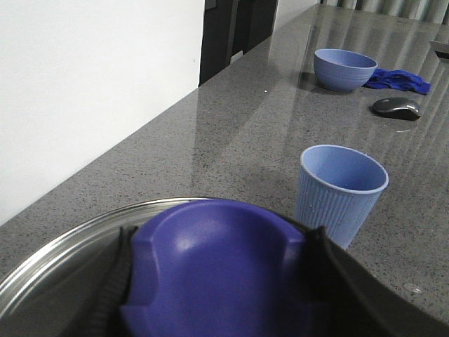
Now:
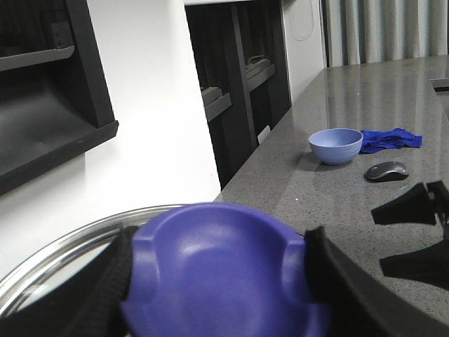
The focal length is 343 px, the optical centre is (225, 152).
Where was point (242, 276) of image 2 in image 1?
moved
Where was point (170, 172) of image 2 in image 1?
[149, 28]
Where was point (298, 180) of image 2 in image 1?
[293, 96]
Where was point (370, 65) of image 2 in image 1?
[365, 13]
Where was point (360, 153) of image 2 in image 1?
[364, 85]
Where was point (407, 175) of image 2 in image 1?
[418, 117]
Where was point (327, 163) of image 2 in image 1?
[327, 87]
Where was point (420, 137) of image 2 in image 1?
[428, 85]
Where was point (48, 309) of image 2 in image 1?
on the gripper
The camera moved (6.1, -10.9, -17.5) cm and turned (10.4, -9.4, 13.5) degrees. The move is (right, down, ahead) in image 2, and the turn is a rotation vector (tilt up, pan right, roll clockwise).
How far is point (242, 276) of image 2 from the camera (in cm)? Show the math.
Match in image 1: it moved, so can't triangulate
Estimated depth ≈ 10.1 cm
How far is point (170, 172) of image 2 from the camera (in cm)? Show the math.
Match in image 1: (149, 28)
Lens distortion: small
With the camera's turn undone = (149, 28) rotated by (-10.4, 9.4, -13.5) degrees = (190, 110)
Disparity in y = 110 - 172 = -62 px
Pixels from centre = 110 - 152 = -42 px
Depth = (focal length * move down - pixels from centre * move ahead) / disparity = (343 * (-10.9) - (-42) * (-17.5)) / (-62) = (-3738.7 - 735) / (-62) = -4473.7 / (-62) = 72.2 cm
